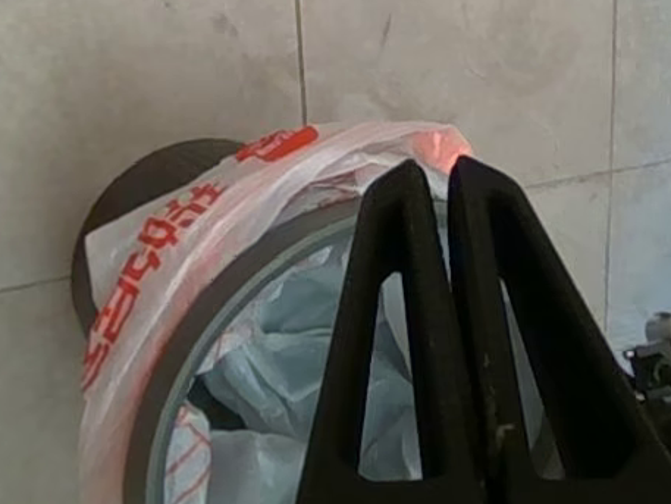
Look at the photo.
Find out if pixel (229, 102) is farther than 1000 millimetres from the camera no
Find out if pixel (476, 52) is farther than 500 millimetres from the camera yes
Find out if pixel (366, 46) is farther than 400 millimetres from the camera yes
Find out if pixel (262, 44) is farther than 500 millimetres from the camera yes
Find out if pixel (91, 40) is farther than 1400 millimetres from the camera no
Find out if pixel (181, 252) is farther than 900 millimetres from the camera no
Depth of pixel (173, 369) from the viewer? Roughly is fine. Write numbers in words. three hundred ninety-nine millimetres
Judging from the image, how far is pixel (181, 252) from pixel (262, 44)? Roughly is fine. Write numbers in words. three hundred thirty-three millimetres
